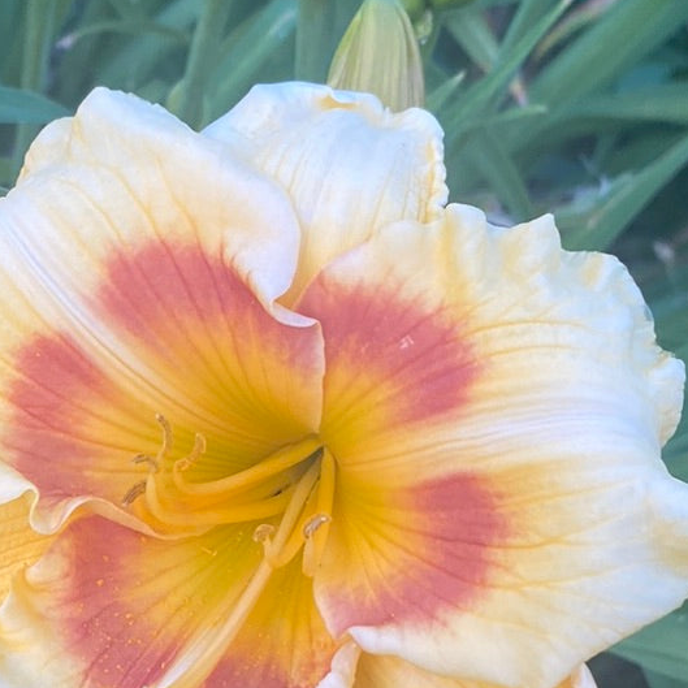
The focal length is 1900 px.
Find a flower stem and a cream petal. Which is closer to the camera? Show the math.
Flower stem: at (211, 18), depth: about 33.7 cm
Cream petal: at (498, 455), depth: about 25.7 cm
Comparison: 25.7 < 33.7
Answer: cream petal
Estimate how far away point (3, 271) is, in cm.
27.2
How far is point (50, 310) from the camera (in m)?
0.273
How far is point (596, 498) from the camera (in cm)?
25.0
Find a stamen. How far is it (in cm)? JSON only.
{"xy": [242, 605], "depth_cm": 26.6}
